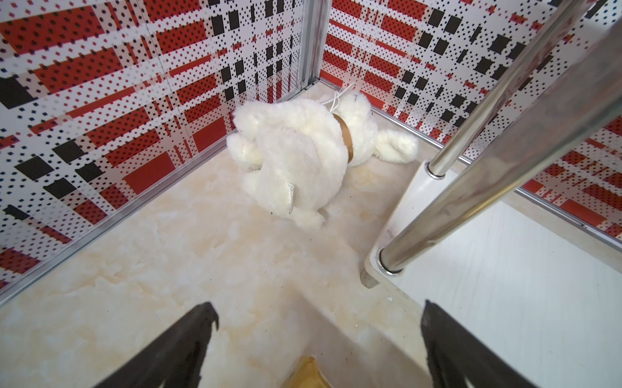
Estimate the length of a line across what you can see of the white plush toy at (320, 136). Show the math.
Actual span ≈ 21.4 cm
Edges: (245, 191), (369, 102)
Apparent span = √((369 − 245)² + (191 − 102)²) = 153 px
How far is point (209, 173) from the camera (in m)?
0.332
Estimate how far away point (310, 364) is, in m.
0.169
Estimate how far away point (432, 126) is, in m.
0.499
